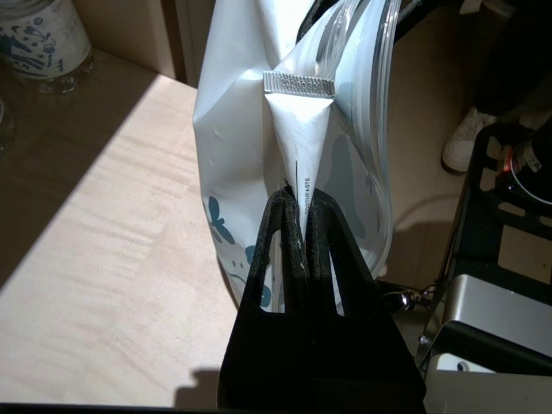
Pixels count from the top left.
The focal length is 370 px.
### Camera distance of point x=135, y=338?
9.8 in

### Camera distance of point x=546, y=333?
14.5 in

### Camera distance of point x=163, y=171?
11.9 in

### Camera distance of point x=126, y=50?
13.0 in

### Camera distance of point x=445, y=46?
57.6 in

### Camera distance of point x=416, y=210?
45.8 in

